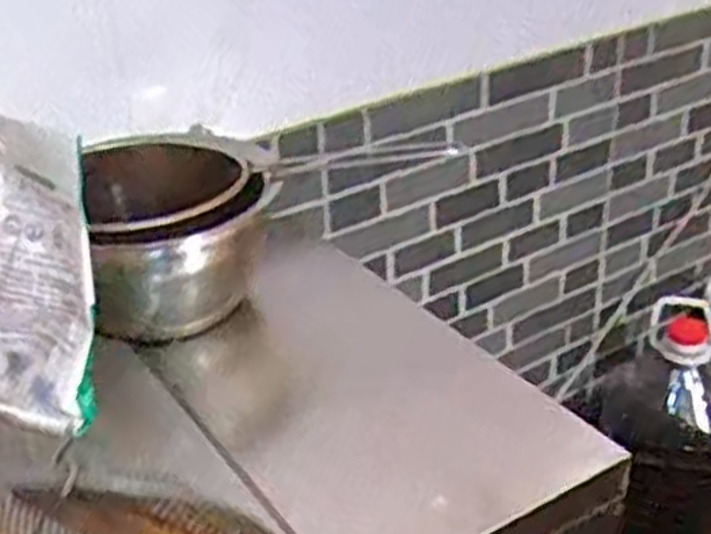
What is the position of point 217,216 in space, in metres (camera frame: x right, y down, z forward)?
(-0.149, -0.054, 1.050)

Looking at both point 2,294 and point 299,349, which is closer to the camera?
point 2,294

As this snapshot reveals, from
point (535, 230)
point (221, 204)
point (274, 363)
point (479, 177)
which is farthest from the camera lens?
point (535, 230)

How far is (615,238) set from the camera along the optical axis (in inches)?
81.35

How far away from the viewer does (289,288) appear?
116.5 cm

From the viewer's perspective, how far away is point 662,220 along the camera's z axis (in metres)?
2.166

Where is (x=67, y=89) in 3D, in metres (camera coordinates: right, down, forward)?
(-0.423, -0.261, 1.413)

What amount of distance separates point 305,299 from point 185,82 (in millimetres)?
510

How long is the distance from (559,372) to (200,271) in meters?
1.193

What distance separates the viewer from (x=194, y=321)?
1.088m

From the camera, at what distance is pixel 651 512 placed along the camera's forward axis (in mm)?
2098

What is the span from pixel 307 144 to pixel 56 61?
1.268 feet

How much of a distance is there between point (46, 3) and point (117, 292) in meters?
0.589

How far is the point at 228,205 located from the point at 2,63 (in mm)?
609

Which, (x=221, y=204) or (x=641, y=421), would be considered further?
(x=641, y=421)

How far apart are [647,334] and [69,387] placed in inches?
59.17

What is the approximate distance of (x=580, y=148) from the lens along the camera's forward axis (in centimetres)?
189.8

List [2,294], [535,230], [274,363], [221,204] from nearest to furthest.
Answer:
[2,294] → [221,204] → [274,363] → [535,230]

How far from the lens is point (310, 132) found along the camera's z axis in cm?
145.5

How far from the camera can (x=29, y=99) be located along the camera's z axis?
1460mm

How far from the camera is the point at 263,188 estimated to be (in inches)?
44.35

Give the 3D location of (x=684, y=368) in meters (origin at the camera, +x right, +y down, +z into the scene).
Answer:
(0.658, 0.204, 1.970)

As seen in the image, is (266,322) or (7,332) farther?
(266,322)
